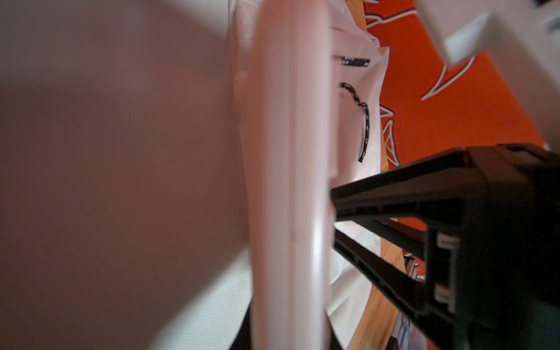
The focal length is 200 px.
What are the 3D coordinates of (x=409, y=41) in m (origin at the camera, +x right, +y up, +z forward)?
(0.268, 0.254, 0.422)

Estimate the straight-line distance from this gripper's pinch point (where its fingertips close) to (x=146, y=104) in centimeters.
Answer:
10.2

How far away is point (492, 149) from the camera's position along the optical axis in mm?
90

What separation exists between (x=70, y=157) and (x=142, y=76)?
43mm

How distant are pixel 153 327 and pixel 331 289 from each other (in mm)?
169

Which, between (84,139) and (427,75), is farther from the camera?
(427,75)

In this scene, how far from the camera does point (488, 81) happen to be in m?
0.358

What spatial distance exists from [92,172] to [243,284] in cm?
10.3

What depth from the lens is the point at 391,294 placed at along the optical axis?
0.317 feet

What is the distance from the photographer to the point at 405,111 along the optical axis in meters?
0.455

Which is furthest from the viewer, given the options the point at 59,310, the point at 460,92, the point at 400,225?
the point at 460,92

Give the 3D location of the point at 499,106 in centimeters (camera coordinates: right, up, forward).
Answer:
(39.1, 10.4, 35.6)

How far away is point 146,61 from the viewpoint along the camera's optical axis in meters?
0.092

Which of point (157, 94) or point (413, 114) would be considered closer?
point (157, 94)

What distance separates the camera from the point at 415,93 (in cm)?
43.5

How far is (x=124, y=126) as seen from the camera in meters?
0.087

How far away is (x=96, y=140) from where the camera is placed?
82 millimetres

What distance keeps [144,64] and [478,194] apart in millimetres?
139

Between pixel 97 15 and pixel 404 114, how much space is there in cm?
52.3

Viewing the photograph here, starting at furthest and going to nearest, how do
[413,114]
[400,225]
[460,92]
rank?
[413,114], [460,92], [400,225]

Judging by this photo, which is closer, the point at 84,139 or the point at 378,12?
the point at 84,139

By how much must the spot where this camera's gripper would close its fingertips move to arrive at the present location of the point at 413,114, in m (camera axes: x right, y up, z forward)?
(0.293, 0.165, 0.352)

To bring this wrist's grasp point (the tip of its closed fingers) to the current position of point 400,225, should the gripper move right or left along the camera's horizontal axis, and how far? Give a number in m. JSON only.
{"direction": "right", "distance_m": 0.079}

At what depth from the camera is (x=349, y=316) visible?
0.066 metres

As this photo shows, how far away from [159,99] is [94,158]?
0.119 ft

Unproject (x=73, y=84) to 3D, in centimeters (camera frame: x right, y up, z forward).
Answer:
(-8.2, 3.0, 7.6)

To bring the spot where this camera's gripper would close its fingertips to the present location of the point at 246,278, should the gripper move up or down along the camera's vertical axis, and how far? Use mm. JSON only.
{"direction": "down", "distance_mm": 21}
